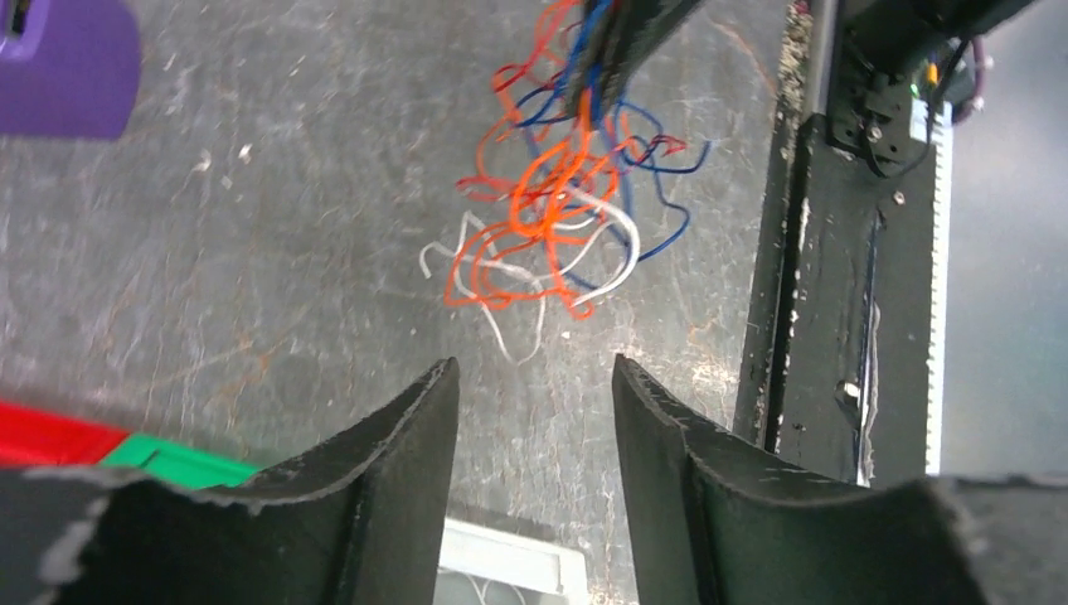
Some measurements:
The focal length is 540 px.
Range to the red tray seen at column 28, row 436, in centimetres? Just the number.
24.9

